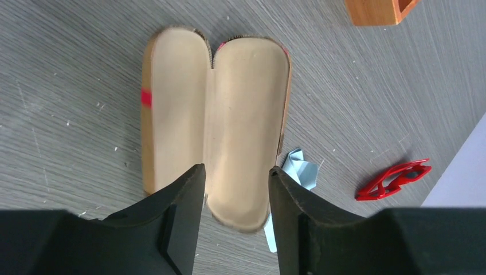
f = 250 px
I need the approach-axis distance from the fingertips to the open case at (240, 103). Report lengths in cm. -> 6.5 cm along the approach axis.
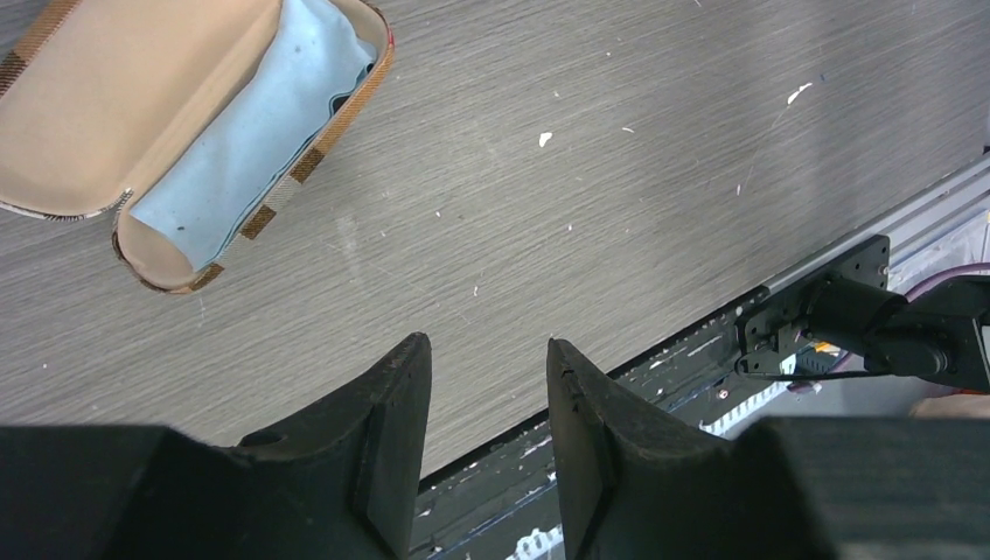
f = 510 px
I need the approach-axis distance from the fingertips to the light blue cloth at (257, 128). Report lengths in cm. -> 11.7 cm along the approach axis.
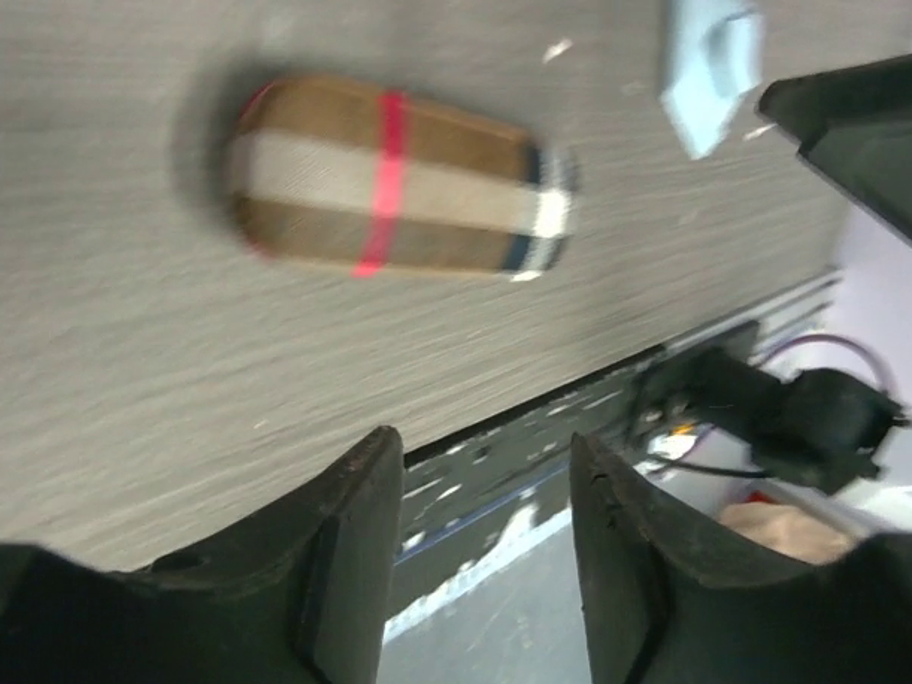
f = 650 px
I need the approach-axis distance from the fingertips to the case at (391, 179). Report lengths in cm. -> 9.7 cm along the approach axis.
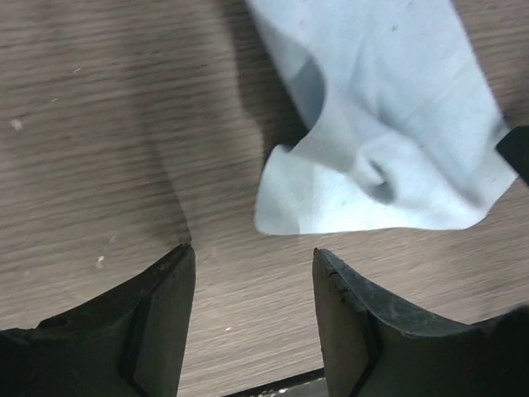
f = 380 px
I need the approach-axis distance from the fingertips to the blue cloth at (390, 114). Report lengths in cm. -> 3.5 cm along the approach axis.
